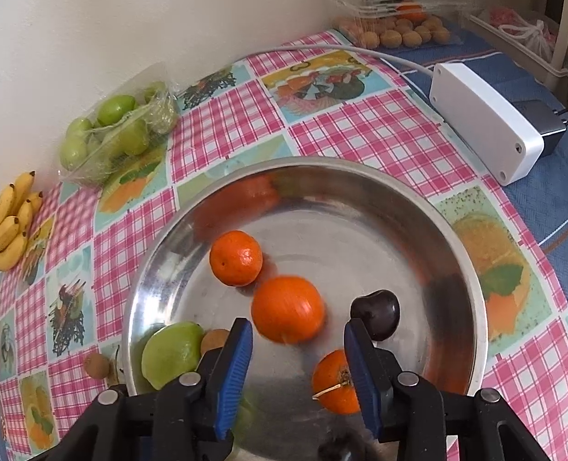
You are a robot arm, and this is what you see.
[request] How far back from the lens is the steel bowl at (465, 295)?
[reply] 12.7 cm
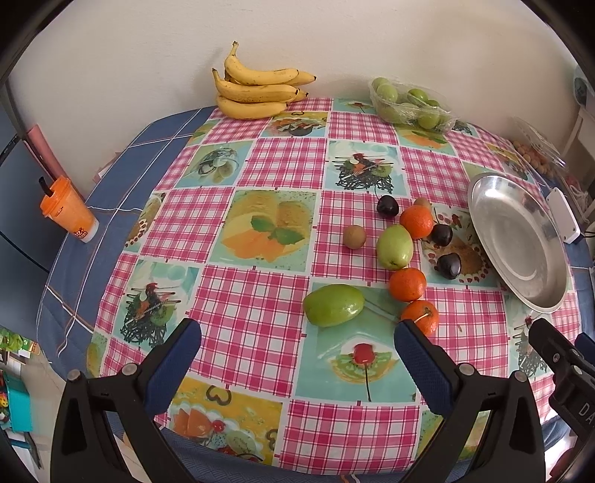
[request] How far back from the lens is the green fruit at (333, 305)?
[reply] 19.0 cm
